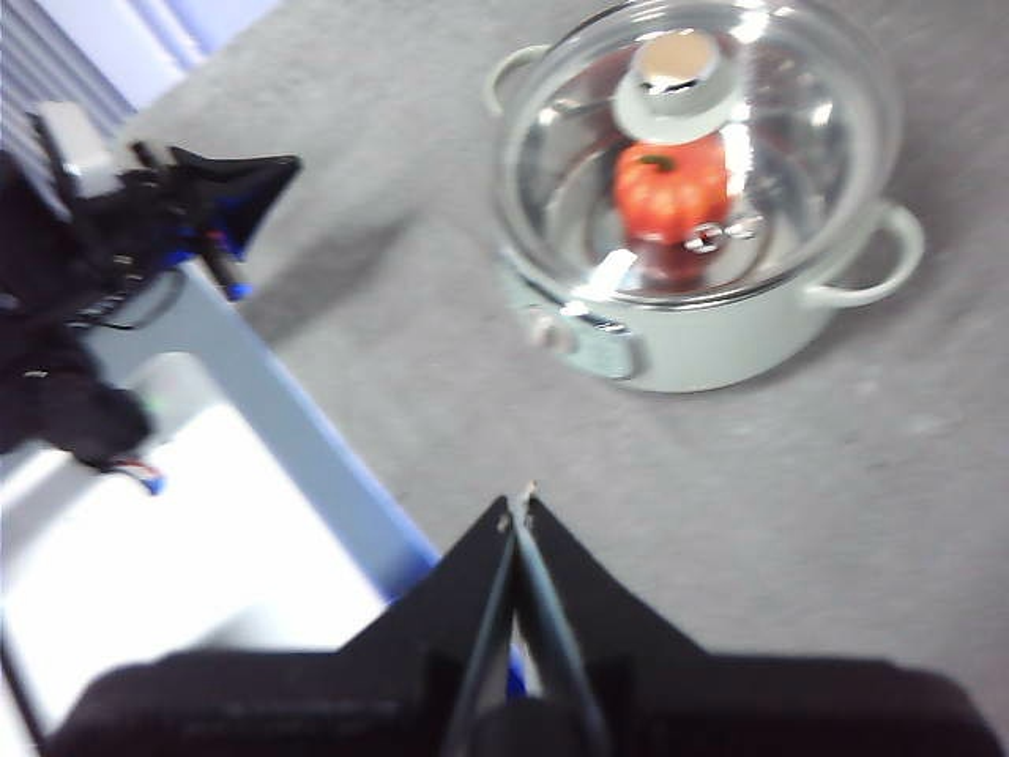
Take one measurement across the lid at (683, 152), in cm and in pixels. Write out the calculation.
True size: about 23.6 cm
Opposite edges: (500, 152), (894, 152)
Size in the image = 894 - 500 = 394 px
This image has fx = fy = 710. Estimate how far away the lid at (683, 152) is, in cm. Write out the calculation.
Distance = focal length * true size / size in the image = 710 * 23.6 / 394 = 42.5 cm
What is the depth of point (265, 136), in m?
0.71
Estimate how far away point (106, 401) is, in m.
0.51
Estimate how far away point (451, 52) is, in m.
0.71
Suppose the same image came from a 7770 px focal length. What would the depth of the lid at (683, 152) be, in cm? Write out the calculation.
Distance = focal length * true size / size in the image = 7770 * 23.6 / 394 = 465.4 cm
